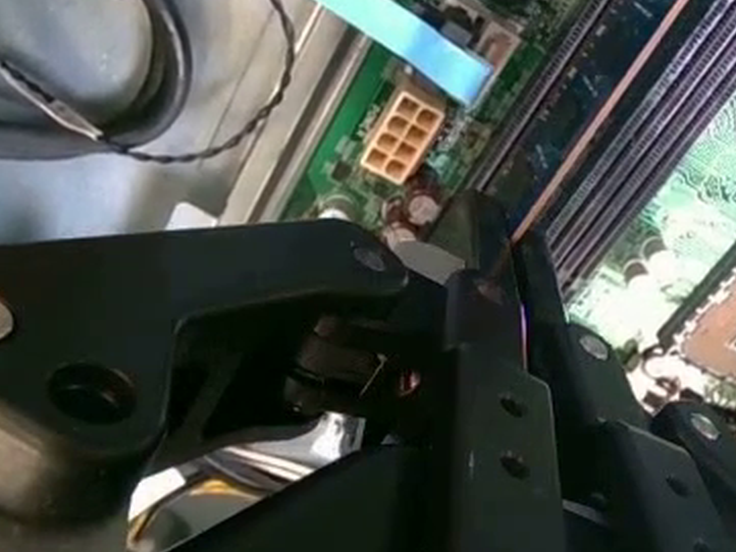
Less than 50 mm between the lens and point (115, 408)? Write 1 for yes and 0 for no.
0
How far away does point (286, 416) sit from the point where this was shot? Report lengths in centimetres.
About 11 cm.
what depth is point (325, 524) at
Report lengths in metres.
About 0.07 m.
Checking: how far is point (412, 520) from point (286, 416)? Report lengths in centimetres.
About 3 cm.
